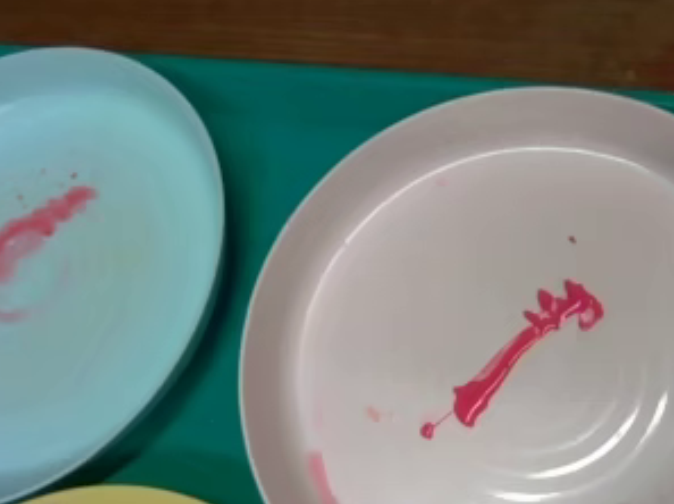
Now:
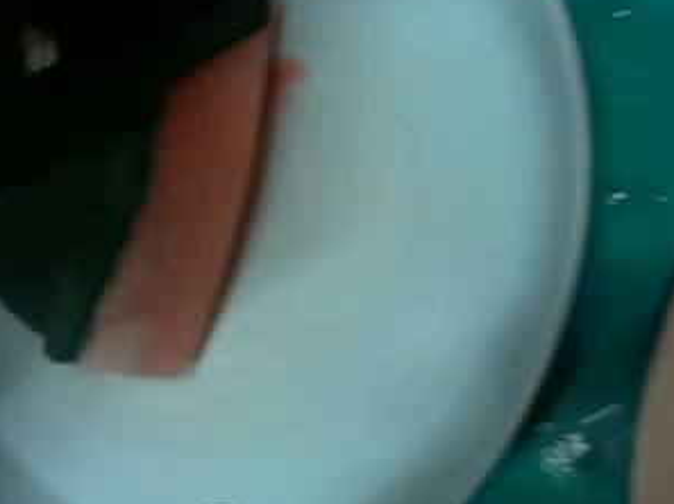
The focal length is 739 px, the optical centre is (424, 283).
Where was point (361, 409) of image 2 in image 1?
[118, 369]
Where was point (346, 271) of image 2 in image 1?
[112, 297]
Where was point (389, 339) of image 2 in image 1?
[134, 329]
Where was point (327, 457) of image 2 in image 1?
[97, 398]
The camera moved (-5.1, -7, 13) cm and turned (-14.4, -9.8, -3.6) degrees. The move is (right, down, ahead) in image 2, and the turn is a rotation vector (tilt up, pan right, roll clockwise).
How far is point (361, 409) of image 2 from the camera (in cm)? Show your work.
In image 1: (118, 369)
Lens distortion: small
With the camera's turn undone = (118, 369) rotated by (14.4, 9.8, 3.6) degrees = (258, 168)
Disparity in y = 168 - 409 = -241 px
Pixels from centre = 168 - 283 = -115 px
Depth = (focal length * move down - pixels from centre * move ahead) / disparity = (739 * (-7) - (-115) * 13) / (-241) = (-5173 - (-1495)) / (-241) = -3678 / (-241) = 15.3 cm
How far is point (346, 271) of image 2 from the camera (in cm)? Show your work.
In image 1: (112, 297)
Lens distortion: small
With the camera's turn undone = (112, 297) rotated by (14.4, 9.8, 3.6) degrees = (251, 97)
Disparity in y = 97 - 271 = -174 px
Pixels from centre = 97 - 283 = -186 px
Depth = (focal length * move down - pixels from centre * move ahead) / disparity = (739 * (-7) - (-186) * 13) / (-174) = (-5173 - (-2418)) / (-174) = -2755 / (-174) = 15.8 cm
